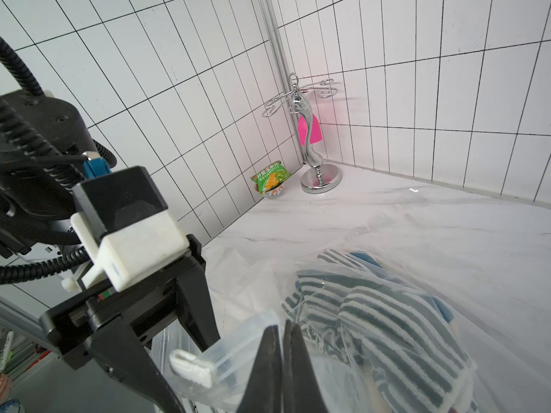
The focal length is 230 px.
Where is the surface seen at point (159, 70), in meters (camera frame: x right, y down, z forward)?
(-0.319, -0.352, 0.649)

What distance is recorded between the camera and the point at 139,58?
61.6 centimetres

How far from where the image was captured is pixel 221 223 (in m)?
0.894

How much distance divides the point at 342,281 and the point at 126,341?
31.4cm

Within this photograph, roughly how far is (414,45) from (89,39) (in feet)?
2.500

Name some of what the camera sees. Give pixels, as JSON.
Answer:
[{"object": "folded towel", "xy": [381, 314]}, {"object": "white slider clip", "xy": [193, 366]}]

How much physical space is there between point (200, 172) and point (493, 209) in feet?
2.677

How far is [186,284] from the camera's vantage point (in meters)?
0.169

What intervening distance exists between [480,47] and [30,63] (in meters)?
0.933

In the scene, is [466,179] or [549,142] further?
[466,179]

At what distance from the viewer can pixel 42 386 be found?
1.927 feet

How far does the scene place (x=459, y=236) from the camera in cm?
50.1

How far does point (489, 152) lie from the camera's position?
520 millimetres

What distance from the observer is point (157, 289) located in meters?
0.160

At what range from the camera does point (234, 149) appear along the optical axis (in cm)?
84.7

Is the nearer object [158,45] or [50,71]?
[50,71]

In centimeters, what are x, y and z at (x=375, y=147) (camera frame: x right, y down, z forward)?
(33.6, -18.5, 76.3)

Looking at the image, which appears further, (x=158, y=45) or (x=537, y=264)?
(x=158, y=45)
